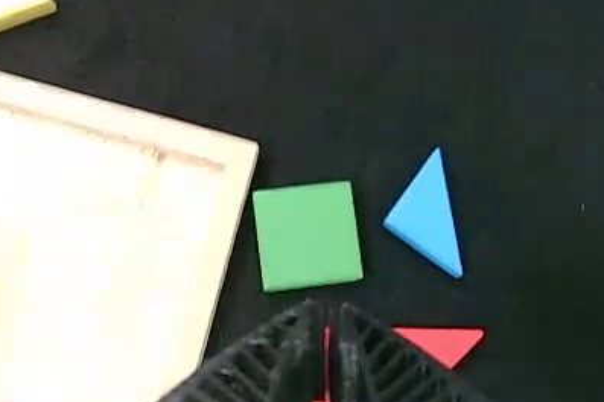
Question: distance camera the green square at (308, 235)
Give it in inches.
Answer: Its depth is about 9.6 in.

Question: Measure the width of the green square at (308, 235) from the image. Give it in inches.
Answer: Something like 1.4 in.

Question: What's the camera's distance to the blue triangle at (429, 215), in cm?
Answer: 25.0 cm.

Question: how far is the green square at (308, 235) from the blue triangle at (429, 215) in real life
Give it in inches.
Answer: About 1.8 in apart.

